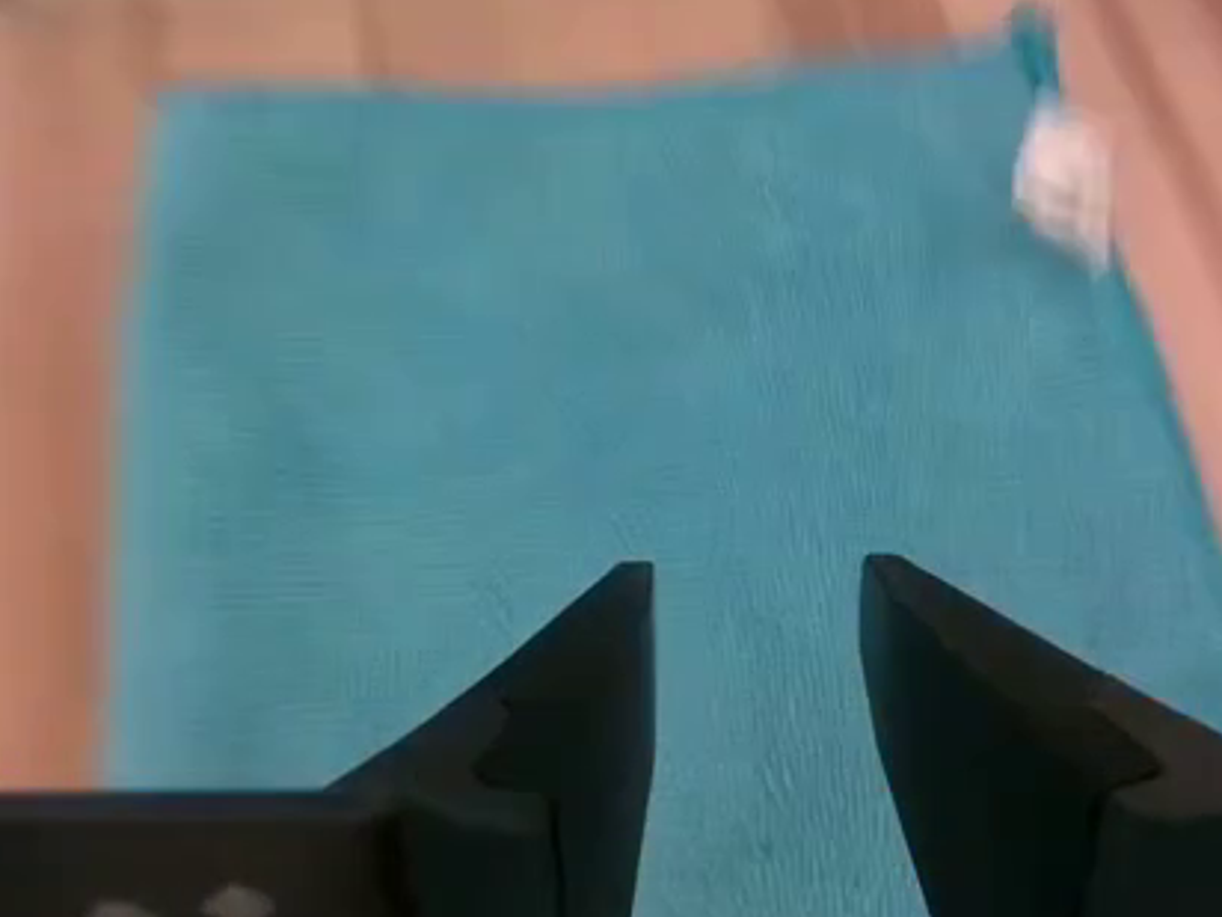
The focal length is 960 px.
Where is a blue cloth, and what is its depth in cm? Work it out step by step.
Pixel: (553, 336)
Edge pixels: (118, 559), (1191, 470)
Span in pixels = √((1191 − 118)² + (559 − 470)²) = 1077 px
Actual span ≈ 21.8 cm
Depth = focal length × actual span / span in pixels = 960 × 21.8 / 1077 = 19.4 cm
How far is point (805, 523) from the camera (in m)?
0.19
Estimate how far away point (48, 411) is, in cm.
20.2
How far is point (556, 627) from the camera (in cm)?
8.6
